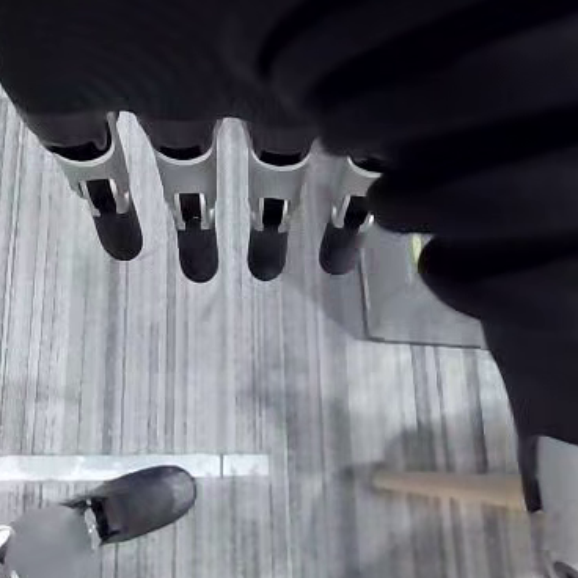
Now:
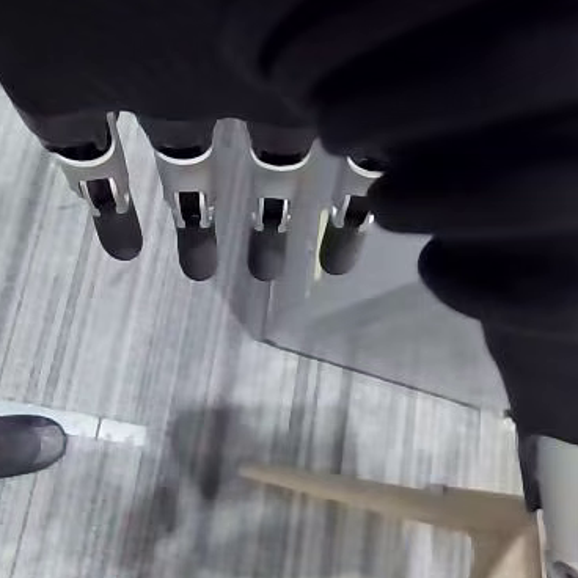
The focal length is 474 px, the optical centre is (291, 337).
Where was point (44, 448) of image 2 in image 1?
[177, 497]
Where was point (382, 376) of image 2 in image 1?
hidden
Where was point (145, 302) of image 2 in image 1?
[238, 329]
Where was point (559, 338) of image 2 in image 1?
on the gripper
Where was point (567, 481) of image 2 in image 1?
on the gripper
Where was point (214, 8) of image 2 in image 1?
on the gripper
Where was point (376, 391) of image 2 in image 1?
hidden
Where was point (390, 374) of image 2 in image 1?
hidden
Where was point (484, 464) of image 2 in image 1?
out of view
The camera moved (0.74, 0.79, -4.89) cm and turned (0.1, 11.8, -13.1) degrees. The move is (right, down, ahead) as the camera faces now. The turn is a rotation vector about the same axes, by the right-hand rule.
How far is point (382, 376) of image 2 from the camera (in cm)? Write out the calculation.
Match in image 1: hidden, so can't triangulate
Estimated depth ≈ 81.8 cm
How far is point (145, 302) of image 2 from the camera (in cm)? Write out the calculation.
Match in image 1: (238, 329)
Lens distortion: small
Corrected for the turn = (238, 329) rotated by (-0.1, -11.8, 13.1) degrees = (140, 306)
Disparity in x = 140 − 145 = -5 px, too small to triangulate
Estimated depth ≈ 65.4 cm
